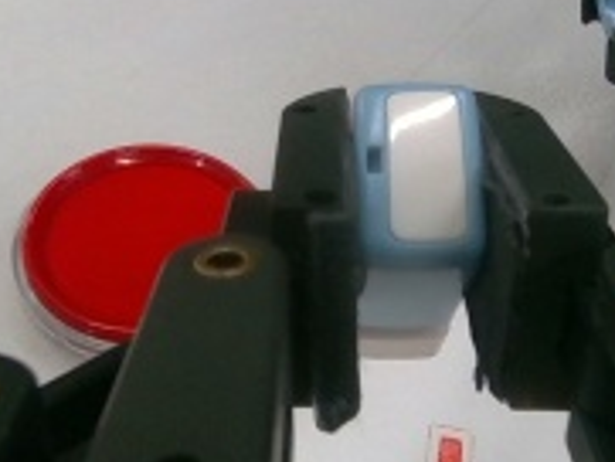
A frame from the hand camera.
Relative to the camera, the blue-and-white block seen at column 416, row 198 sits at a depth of 9.7 centimeters.
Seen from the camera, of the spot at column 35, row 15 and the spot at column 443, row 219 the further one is the spot at column 35, row 15.
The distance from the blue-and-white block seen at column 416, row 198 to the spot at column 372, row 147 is 0.9 centimeters.
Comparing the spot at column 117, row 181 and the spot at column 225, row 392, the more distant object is the spot at column 117, row 181.
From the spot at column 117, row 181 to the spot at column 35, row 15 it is 11.3 centimeters.
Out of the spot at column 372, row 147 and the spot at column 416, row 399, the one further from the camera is the spot at column 416, row 399.
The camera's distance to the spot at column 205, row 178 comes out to 25.1 centimeters.
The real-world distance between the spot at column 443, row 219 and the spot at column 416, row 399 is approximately 13.9 centimeters.
